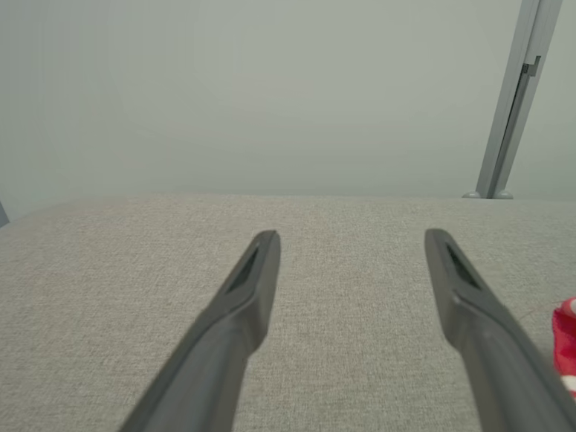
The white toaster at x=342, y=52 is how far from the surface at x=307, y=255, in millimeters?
I can't find the white toaster in this picture.

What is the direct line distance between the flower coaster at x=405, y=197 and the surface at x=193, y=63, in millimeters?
I can't spot any flower coaster.

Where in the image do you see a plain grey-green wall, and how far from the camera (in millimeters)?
x=256, y=56, 615 mm

